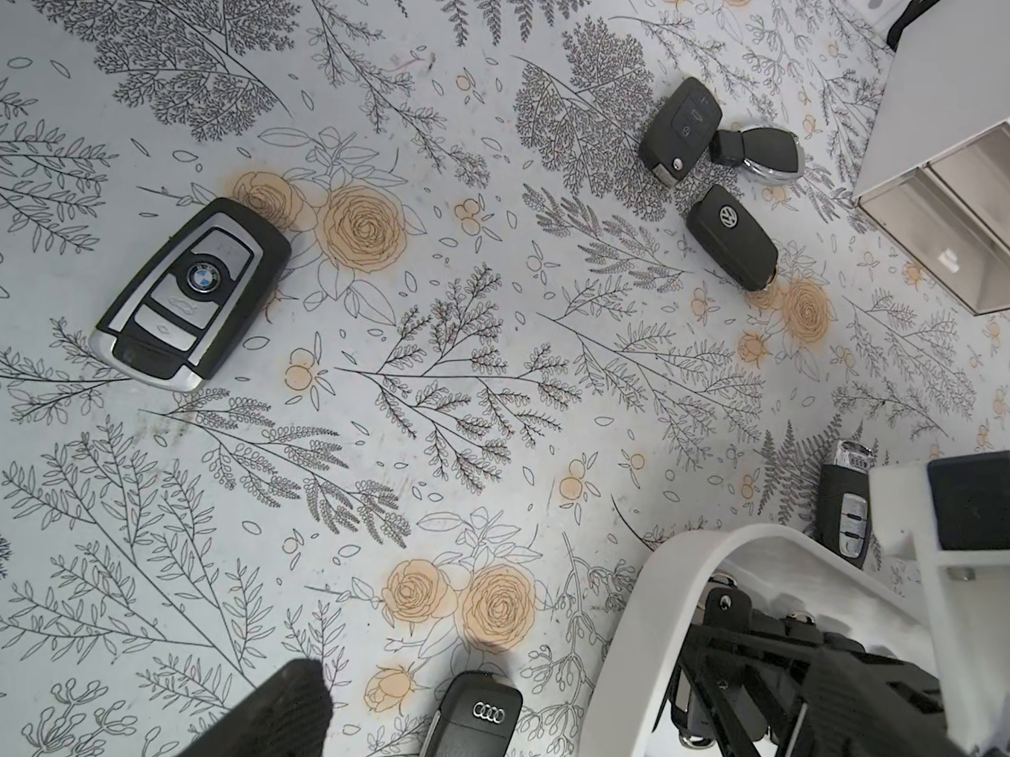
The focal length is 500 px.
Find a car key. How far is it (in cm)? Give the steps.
Position in the image: (678, 136)
Endpoints: (657, 113), (705, 150)
Size in the image = sqrt((705 - 657)^2 + (150 - 113)^2) = 61 px
Physical size: about 3.5 cm
Distance from the camera = focal length * physical size / size in the image = 500 * 3.5 / 61 = 28.7 cm
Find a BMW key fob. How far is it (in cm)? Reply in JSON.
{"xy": [166, 335], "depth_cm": 19.2}
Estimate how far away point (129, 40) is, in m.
0.209
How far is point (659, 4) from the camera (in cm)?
31.7
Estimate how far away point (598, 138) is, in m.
0.291
